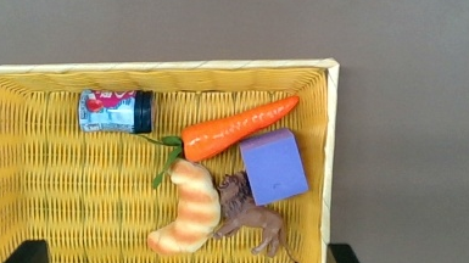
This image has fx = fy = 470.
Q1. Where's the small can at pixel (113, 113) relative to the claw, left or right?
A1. Left

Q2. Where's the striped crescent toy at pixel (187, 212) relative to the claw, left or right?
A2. Left

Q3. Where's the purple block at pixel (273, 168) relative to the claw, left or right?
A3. Right

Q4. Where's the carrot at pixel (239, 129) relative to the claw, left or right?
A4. Right

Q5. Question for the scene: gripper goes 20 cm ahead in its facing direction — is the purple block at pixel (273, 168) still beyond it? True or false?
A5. True

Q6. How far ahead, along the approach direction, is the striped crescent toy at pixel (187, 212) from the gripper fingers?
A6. 0.361 m

